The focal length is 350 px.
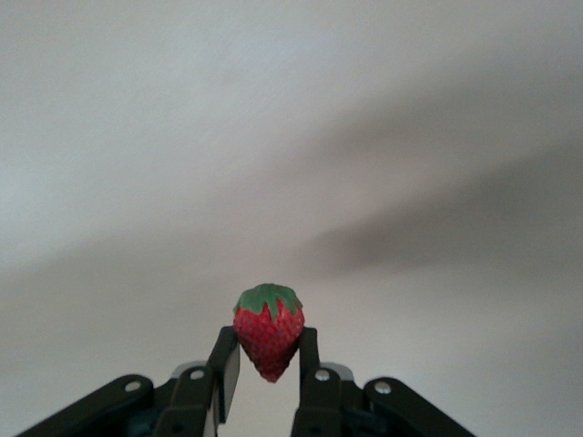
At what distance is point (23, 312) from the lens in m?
0.320

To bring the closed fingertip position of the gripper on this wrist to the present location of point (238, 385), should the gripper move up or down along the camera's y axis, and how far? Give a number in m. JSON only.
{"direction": "down", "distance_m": 0.089}

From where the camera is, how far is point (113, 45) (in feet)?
0.742

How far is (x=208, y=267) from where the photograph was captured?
275mm

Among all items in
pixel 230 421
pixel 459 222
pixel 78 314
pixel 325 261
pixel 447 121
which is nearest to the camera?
pixel 447 121

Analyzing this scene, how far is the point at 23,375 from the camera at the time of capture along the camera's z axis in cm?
35.0

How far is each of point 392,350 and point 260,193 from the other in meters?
0.161

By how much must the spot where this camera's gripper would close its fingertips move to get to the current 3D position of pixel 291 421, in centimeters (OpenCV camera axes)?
(0.8, 12.6, 15.7)

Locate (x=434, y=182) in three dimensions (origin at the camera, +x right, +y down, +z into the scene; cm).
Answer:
(9.1, -2.4, 22.9)

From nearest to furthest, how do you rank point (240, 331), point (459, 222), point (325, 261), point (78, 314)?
1. point (240, 331)
2. point (459, 222)
3. point (325, 261)
4. point (78, 314)

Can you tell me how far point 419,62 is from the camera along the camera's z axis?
206 millimetres

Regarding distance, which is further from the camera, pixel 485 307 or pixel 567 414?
pixel 567 414

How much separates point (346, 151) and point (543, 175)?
0.123 m

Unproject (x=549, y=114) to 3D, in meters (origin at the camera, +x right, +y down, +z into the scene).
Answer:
(0.151, -0.062, 0.206)

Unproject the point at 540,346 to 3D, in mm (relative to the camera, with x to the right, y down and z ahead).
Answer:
(184, 94, 260)

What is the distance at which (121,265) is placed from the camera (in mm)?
286

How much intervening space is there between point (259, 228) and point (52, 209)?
16.8cm

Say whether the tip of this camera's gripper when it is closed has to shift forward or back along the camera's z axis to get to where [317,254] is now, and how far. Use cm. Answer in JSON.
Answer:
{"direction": "forward", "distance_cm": 9.5}

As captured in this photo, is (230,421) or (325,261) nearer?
(325,261)

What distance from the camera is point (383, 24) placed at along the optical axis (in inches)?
7.93

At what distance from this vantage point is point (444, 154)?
22.2 cm

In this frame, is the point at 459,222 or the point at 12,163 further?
the point at 12,163

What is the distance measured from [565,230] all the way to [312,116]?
0.592ft

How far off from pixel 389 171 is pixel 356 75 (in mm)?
64

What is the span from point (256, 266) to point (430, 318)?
137mm

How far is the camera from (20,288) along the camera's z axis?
31.0 centimetres

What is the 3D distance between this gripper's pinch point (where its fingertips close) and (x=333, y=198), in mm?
115
